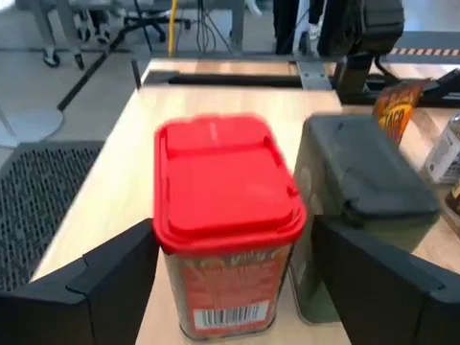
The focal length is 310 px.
- How far is the red-topped tin at (x=230, y=211) from the end of the gripper fingers?
- Around 1.6 cm to the red-topped tin at (x=230, y=211).
- how far should the hand go to the side and up or down to be in front of the black lid at (x=383, y=190)
- Move the gripper 4.5 cm right and 1.7 cm up.
